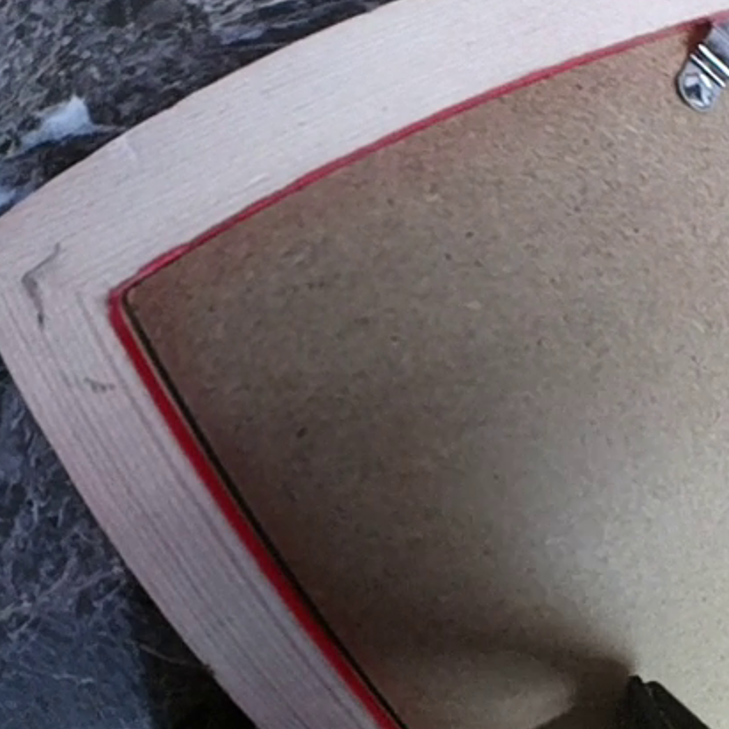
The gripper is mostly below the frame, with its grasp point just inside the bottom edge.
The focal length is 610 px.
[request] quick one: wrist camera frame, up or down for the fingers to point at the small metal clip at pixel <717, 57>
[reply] up
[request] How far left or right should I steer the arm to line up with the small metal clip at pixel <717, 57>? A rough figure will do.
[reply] right: 5 cm
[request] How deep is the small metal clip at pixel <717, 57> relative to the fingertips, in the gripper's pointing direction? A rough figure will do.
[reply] 4 cm
